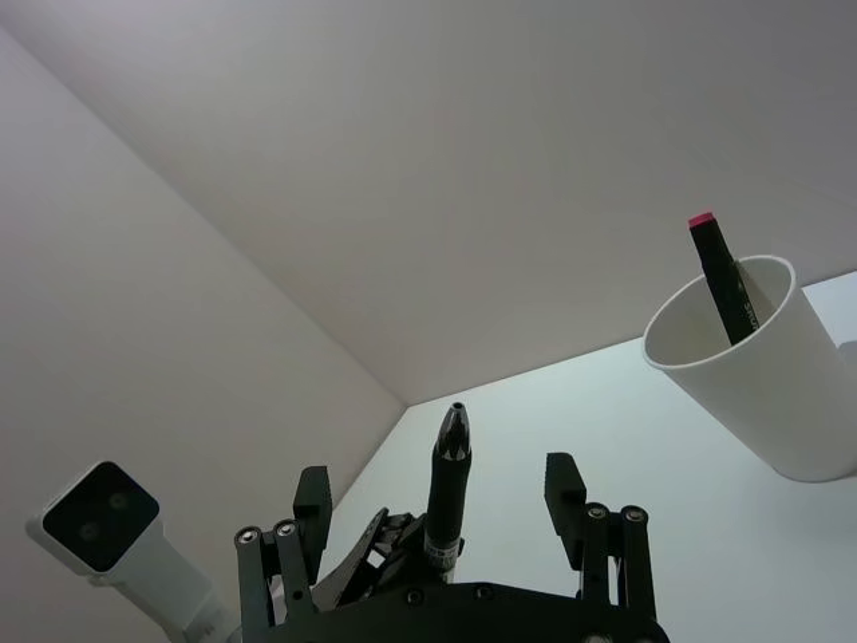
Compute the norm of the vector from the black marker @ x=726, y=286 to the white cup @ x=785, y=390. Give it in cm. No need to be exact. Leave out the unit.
7
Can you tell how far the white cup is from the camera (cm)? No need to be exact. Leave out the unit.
26
